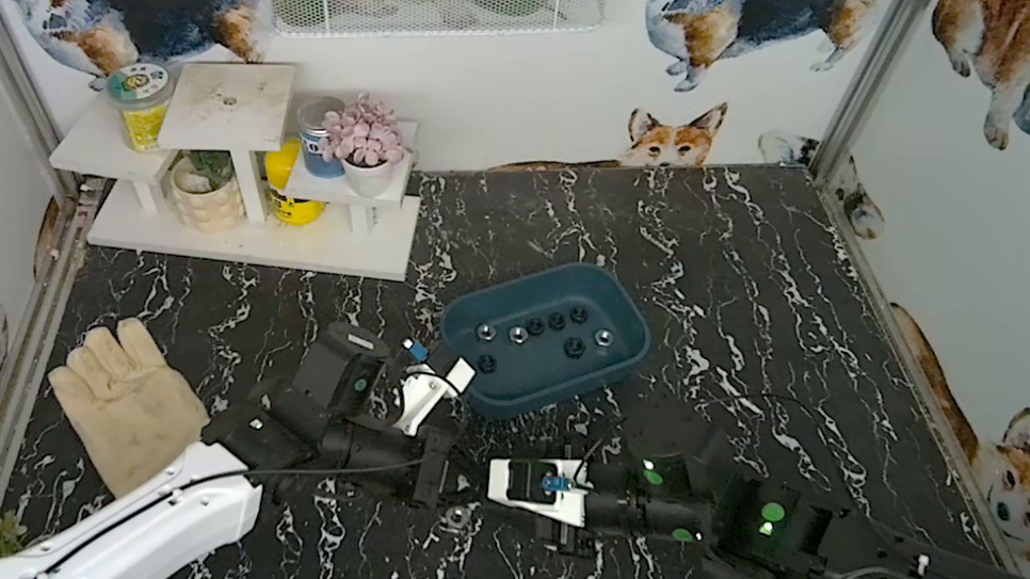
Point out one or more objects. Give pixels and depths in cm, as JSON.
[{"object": "green yellow snack cup", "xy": [142, 91], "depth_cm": 99.5}, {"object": "white tiered display shelf", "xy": [228, 182], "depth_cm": 110.8}, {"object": "yellow round toy", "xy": [280, 163], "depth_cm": 106.5}, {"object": "woven basket with plant", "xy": [208, 196], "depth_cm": 110.6}, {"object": "blue cup on shelf", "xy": [311, 111], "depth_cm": 98.5}, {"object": "pink flowers in white pot", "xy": [365, 137], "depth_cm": 91.5}]
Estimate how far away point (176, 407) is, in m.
0.979
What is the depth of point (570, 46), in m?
1.111
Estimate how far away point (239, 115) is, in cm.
99.4
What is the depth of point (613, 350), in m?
1.030
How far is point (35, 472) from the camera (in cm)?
93.5
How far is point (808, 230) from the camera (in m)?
1.177
